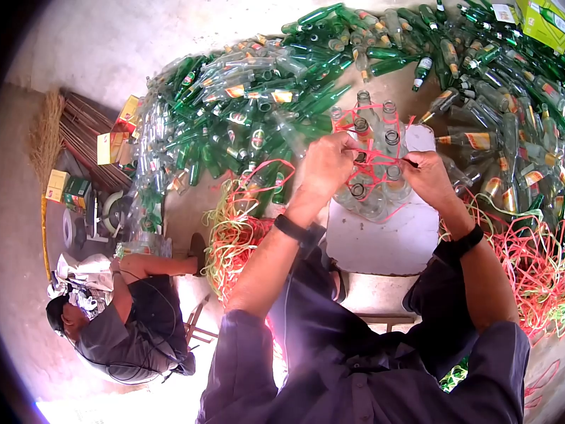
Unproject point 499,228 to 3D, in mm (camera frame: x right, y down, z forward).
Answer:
(784, 63, 493)

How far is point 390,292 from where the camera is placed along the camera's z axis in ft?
2.342

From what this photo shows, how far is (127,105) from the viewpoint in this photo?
1432 millimetres

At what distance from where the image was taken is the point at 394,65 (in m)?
0.752

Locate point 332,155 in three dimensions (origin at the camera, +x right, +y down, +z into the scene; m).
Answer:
(0.072, -0.082, 0.306)

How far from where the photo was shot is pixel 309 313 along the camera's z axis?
0.410m

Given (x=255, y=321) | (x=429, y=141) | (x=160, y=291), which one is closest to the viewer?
(x=255, y=321)

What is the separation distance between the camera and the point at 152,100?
144.7 cm

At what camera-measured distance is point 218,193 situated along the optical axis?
48.32 inches

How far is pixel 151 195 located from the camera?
1.548m

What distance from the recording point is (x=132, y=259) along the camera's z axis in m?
0.811

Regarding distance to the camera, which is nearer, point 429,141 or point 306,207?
point 306,207

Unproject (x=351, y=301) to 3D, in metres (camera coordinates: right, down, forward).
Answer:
(0.263, 0.356, 0.775)

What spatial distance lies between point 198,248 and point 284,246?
3.321 feet

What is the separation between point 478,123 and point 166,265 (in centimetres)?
154.6

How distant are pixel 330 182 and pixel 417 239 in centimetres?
37.9

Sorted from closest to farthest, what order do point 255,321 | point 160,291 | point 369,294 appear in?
point 255,321
point 369,294
point 160,291

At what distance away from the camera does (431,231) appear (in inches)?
19.17

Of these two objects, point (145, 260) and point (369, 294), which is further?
point (145, 260)

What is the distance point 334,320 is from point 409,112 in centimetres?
86.5

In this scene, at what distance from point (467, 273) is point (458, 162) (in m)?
0.562

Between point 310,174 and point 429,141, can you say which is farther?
point 429,141

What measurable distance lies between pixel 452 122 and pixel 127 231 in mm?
2604
